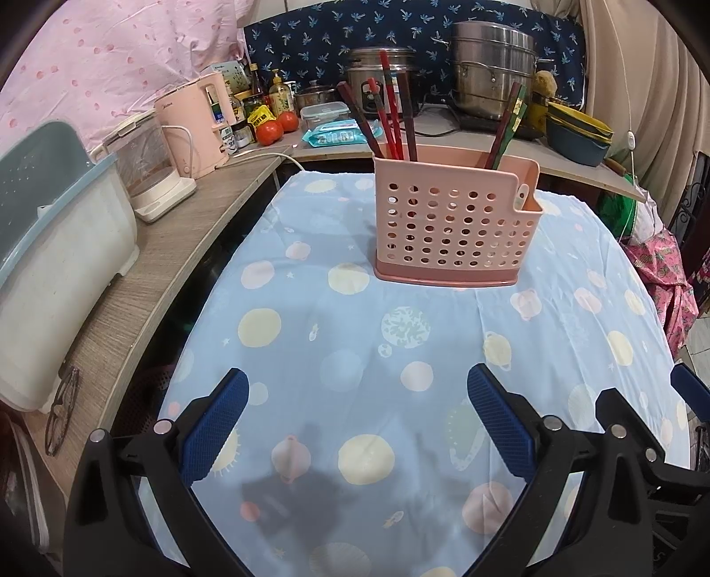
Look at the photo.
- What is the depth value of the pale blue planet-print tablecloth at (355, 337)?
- 27.4 centimeters.
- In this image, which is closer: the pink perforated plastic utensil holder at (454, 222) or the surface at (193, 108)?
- The pink perforated plastic utensil holder at (454, 222).
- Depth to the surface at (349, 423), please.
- 21.7 centimeters.
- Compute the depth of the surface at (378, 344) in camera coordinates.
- 26.6 centimeters.
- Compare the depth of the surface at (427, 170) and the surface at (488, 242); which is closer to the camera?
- The surface at (427, 170).
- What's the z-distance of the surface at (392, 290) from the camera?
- 31.1 centimeters.
